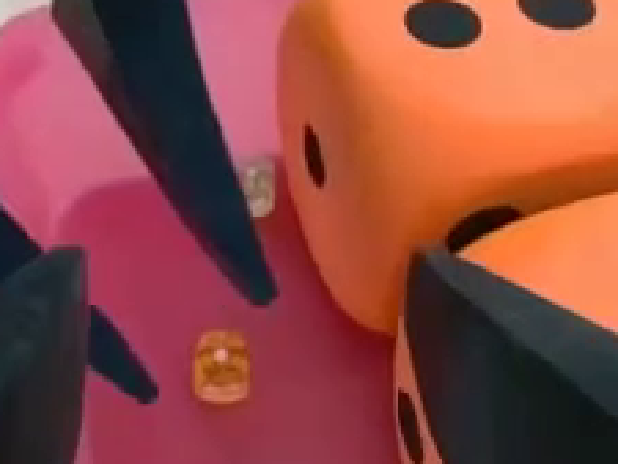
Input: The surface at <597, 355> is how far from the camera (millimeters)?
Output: About 81 mm.
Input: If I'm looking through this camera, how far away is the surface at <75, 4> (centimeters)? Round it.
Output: It's about 14 cm away.
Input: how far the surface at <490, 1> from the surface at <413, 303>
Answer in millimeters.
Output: I get 115 mm.
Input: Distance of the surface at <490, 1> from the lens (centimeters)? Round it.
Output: About 20 cm from the camera.
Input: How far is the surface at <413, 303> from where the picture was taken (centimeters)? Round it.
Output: Around 11 cm.
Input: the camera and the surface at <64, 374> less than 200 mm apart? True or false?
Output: true
